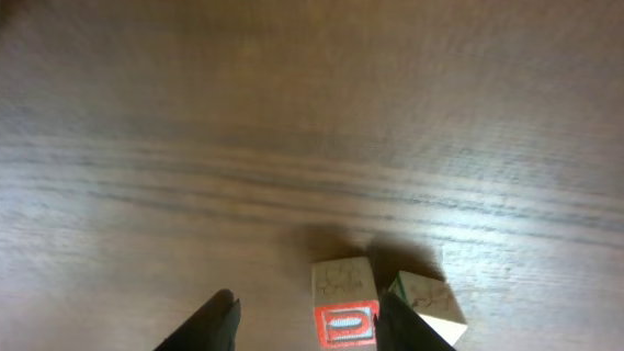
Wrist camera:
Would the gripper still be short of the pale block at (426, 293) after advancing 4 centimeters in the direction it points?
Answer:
Yes.
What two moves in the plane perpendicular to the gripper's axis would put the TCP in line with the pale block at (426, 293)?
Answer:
Right 6.0 centimeters / down 5.5 centimeters.
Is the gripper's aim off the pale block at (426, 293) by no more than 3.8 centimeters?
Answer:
No.
